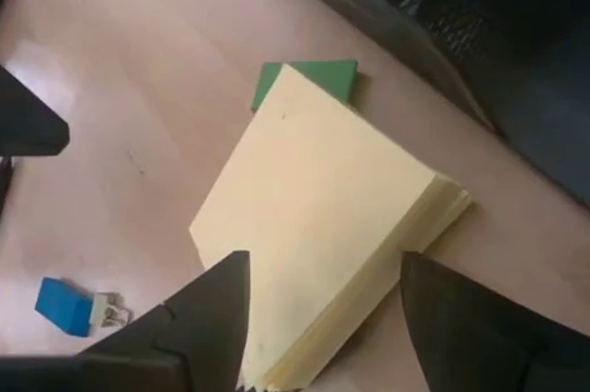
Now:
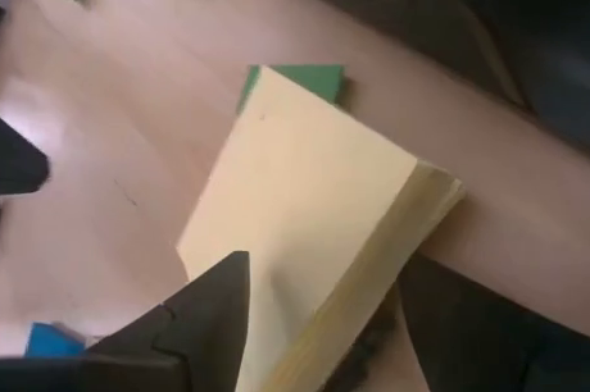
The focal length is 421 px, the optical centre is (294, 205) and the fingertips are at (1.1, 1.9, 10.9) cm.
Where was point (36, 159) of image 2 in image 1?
[59, 126]
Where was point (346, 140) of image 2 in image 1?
[367, 148]
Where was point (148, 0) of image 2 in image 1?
out of view
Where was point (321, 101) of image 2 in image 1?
[340, 106]
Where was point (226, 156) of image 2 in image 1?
[243, 147]
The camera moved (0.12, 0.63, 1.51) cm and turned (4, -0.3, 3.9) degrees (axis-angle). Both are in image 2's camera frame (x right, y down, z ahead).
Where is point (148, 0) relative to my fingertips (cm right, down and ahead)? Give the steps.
Same point in image 1: out of view, so can't triangulate
Depth by eye ≈ 23.6 cm
Right of the camera ≈ -8.3 cm
Down from the camera ≈ -11.6 cm
Offset = (right, down, depth) - fingertips = (-8.3, -11.6, 23.6) - (1.1, 1.9, 10.9) = (-9.4, -13.5, 12.7) cm
Between the fingers? no
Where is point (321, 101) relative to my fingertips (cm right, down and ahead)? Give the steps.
Same point in image 1: (340, 106)
Lens distortion: small
With the camera's turn undone = (340, 106) rotated by (-4, 0.3, -3.9) degrees = (336, 134)
Disparity in y = 134 - 101 = 33 px
Pixels from centre = 134 - 205 = -71 px
Depth = (focal length × move down - pixels from centre × move ahead) / disparity = (421 × 0.63 - (-71) × 1.51) / 33 = (265.23 - (-107.21)) / 33 = 372.44 / 33 = 11.3 cm
Right of the camera = (x - centre x) × depth / focal length = (321 - 294) × 11.3 / 421 = 0.7 cm
Down from the camera = (y - centre y) × depth / focal length = (101 - 205) × 11.3 / 421 = -2.8 cm
Offset = (right, down, depth) - fingertips = (0.7, -2.8, 11.3) - (1.1, 1.9, 10.9) = (-0.4, -4.7, 0.4) cm
Between the fingers? no
